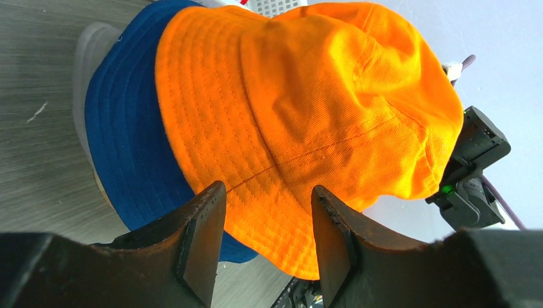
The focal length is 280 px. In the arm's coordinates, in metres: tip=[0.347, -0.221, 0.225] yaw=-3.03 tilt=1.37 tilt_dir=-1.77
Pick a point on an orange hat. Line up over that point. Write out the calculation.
Orange hat: at (308, 99)
Spot straight below the gripper: (242, 192)
Error right in the image ~ -0.002 m
Error up in the image ~ 0.045 m
Image right, in the arm's axes = (cos(yaw), sin(yaw)) = (cos(-3.03), sin(-3.03)) = (-0.994, -0.111)
Image up, in the arm's axes = (-sin(yaw), cos(yaw)) = (0.111, -0.994)
Move = error right * image right + error up * image up = -0.002 * (-0.994, -0.111) + 0.045 * (0.111, -0.994) = (0.007, -0.045) m
Goal = tip + move = (0.347, -0.221) + (0.007, -0.045) = (0.354, -0.266) m
Distance to move = sqrt(0.007**2 + (-0.045)**2) = 0.046 m
Lined up before moving (within 0.02 m)? 0.046 >= 0.02, so no
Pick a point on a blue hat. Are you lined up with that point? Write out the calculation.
Blue hat: at (148, 188)
Spot straight below the gripper: (242, 192)
Error right in the image ~ -0.024 m
Error up in the image ~ 0.005 m
Image right, in the arm's axes = (cos(yaw), sin(yaw)) = (cos(-3.03), sin(-3.03)) = (-0.994, -0.111)
Image up, in the arm's axes = (-sin(yaw), cos(yaw)) = (0.111, -0.994)
Move = error right * image right + error up * image up = -0.024 * (-0.994, -0.111) + 0.005 * (0.111, -0.994) = (0.024, -0.002) m
Goal = tip + move = (0.347, -0.221) + (0.024, -0.002) = (0.371, -0.223) m
Distance to move = sqrt(0.024**2 + (-0.002)**2) = 0.024 m
Lined up (within 0.02 m)? 0.024 >= 0.02, so no
